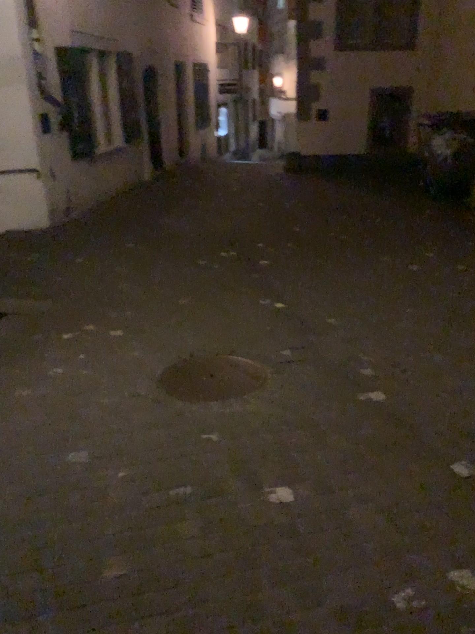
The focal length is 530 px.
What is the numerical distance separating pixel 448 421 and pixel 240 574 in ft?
4.97

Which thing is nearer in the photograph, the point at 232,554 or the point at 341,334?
the point at 232,554

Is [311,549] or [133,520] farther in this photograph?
[133,520]

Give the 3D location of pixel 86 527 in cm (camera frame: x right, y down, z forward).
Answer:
(-58, 84, 204)

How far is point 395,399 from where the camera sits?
9.96 ft

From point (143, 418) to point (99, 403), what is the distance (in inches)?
14.0

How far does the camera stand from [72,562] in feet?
6.13

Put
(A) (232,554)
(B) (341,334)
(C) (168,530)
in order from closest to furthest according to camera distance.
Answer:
(A) (232,554) < (C) (168,530) < (B) (341,334)

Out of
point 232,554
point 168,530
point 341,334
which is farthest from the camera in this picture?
point 341,334

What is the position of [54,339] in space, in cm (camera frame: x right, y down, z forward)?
(-147, 24, 425)

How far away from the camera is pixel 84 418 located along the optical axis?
2912 mm

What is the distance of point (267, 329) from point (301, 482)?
201 cm

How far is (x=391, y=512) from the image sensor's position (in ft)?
6.86

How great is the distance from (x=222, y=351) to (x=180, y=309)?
3.49 ft

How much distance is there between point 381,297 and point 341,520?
9.73 feet

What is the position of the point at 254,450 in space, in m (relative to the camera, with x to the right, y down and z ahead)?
(0.09, 0.68, 2.56)

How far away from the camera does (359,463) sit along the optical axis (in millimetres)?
2432

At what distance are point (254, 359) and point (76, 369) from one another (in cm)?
123

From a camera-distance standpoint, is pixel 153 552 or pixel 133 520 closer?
pixel 153 552

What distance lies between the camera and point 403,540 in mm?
1938

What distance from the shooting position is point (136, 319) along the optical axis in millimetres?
4586

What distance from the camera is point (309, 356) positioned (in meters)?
3.67

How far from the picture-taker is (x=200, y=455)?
2.52 meters
